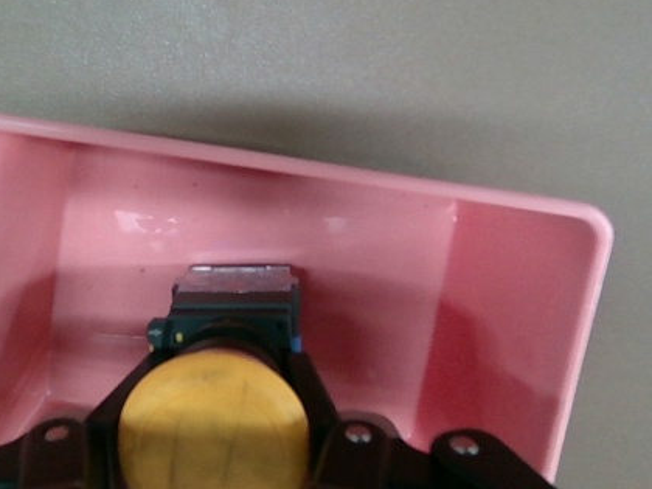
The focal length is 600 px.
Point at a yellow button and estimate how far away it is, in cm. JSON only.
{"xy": [213, 426], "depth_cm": 11.8}
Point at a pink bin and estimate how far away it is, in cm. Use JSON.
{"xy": [450, 294], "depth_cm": 19.8}
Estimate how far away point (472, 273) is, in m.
0.18
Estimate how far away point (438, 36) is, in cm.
19.4
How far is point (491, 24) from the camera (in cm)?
19.4
